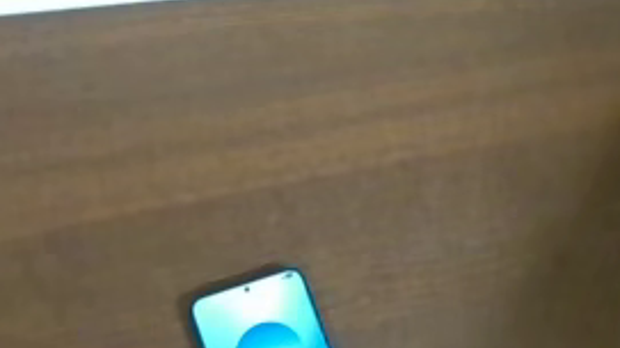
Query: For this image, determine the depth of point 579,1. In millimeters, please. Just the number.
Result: 640
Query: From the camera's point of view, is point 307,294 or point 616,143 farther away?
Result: point 616,143
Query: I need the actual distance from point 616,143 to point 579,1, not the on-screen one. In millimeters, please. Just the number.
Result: 134
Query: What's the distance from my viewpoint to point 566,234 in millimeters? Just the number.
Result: 548
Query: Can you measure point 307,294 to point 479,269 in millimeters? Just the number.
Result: 130
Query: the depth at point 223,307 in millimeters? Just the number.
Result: 457
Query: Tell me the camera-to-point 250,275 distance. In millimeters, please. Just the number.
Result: 479
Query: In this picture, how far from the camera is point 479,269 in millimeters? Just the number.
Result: 519
